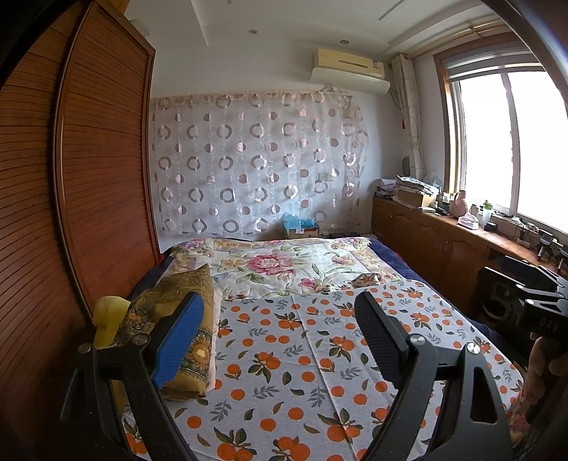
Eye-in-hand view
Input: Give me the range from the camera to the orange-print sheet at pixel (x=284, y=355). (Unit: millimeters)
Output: 331 millimeters
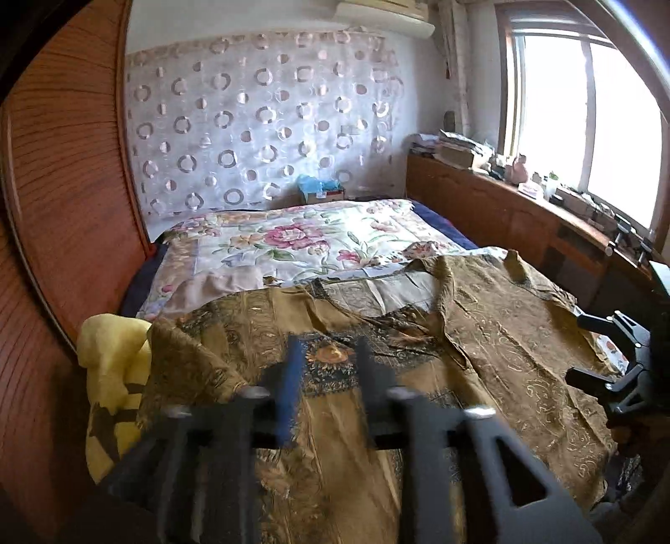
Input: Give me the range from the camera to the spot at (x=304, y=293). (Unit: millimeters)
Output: 358 millimeters
